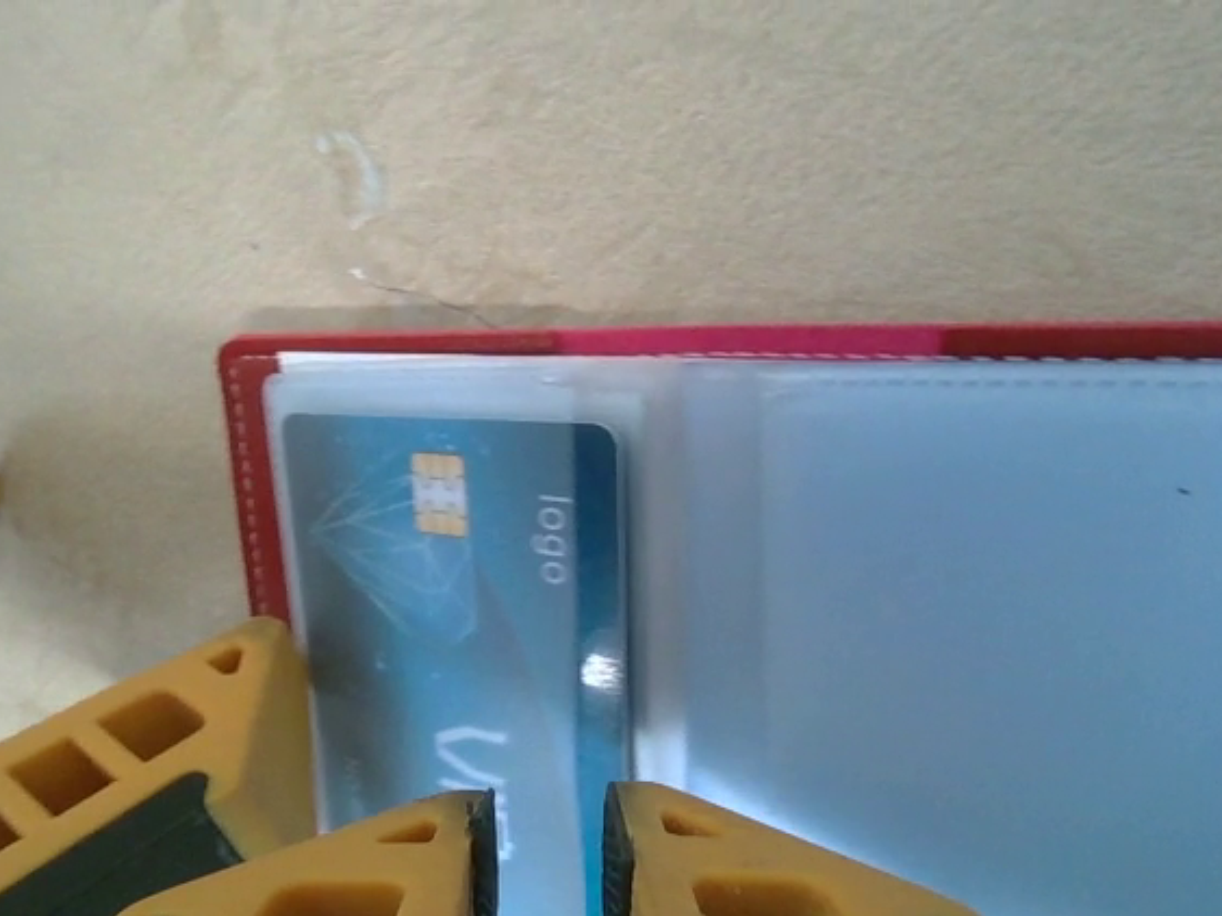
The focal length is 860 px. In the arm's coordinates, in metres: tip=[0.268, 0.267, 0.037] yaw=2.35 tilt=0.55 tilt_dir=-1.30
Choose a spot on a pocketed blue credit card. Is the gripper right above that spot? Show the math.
Pocketed blue credit card: at (446, 619)
Where the gripper would land: (623, 751)
Gap right in the image: about -0.026 m
Gap up in the image: about 0.015 m
Image right, in the arm's axes = (cos(yaw), sin(yaw)) = (cos(2.35), sin(2.35)) = (-0.703, 0.711)
Image up, in the arm's axes = (-sin(yaw), cos(yaw)) = (-0.711, -0.703)
Move = gap right * image right + gap up * image up = -0.026 * (-0.703, 0.711) + 0.015 * (-0.711, -0.703) = (0.008, -0.029) m
Goal = tip + move = (0.268, 0.267) + (0.008, -0.029) = (0.276, 0.238) m
Length of the move = sqrt(0.008^2 + (-0.029)^2) = 0.030 m
Lined up (within 0.02 m)? 0.030 >= 0.02, so no
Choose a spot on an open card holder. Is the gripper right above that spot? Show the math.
Open card holder: at (257, 500)
Where the gripper would land: (623, 751)
Gap right in the image: about -0.065 m
Gap up in the image: about 0.027 m
Image right, in the arm's axes = (cos(yaw), sin(yaw)) = (cos(2.35), sin(2.35)) = (-0.703, 0.711)
Image up, in the arm's axes = (-sin(yaw), cos(yaw)) = (-0.711, -0.703)
Move = gap right * image right + gap up * image up = -0.065 * (-0.703, 0.711) + 0.027 * (-0.711, -0.703) = (0.026, -0.065) m
Goal = tip + move = (0.268, 0.267) + (0.026, -0.065) = (0.294, 0.202) m
Length of the move = sqrt(0.026^2 + (-0.065)^2) = 0.070 m
Lined up (within 0.02 m)? 0.070 >= 0.02, so no
